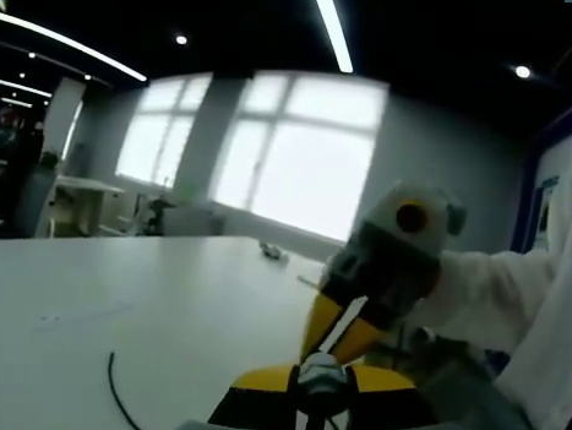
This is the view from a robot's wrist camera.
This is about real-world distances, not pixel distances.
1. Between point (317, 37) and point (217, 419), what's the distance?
2.86 metres
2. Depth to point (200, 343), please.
0.51 metres
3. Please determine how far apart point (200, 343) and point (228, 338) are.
0.08 metres
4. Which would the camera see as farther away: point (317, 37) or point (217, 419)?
point (317, 37)
